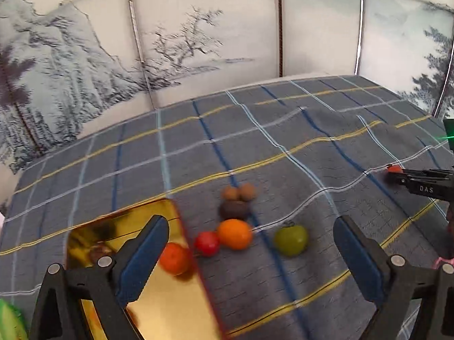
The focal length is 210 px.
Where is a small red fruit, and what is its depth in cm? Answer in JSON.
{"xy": [206, 242], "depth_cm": 21.8}
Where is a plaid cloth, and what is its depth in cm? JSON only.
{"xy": [285, 144], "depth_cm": 38.7}
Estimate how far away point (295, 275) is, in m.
0.207
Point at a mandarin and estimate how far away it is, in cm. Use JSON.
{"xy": [174, 259], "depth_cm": 19.9}
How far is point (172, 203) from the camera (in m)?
0.237
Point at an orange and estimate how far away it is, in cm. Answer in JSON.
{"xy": [235, 234], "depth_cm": 22.3}
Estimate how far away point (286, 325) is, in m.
0.161
